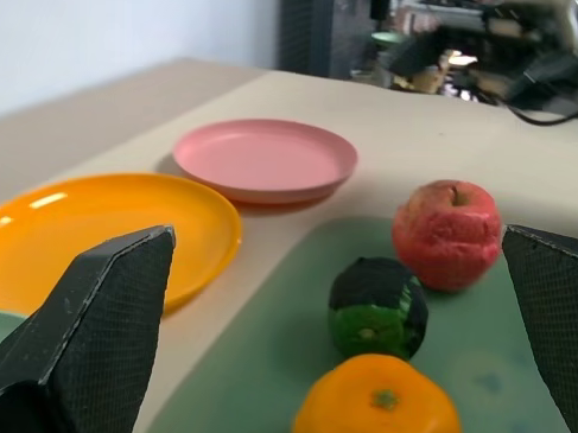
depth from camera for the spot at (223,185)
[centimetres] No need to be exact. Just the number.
41
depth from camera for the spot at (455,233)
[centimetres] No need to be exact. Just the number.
30
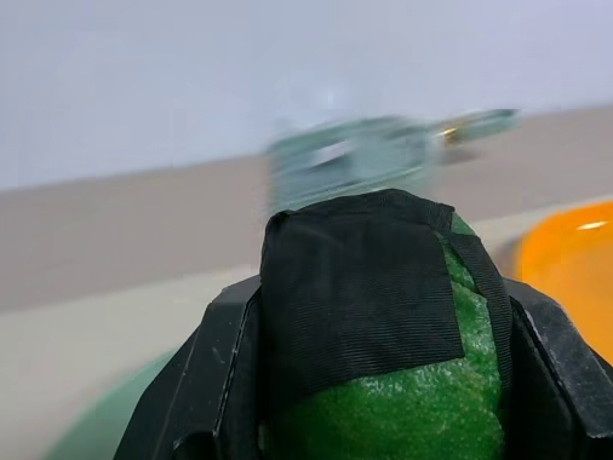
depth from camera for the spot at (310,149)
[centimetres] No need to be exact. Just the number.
40
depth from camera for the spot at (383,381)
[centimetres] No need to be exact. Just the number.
7
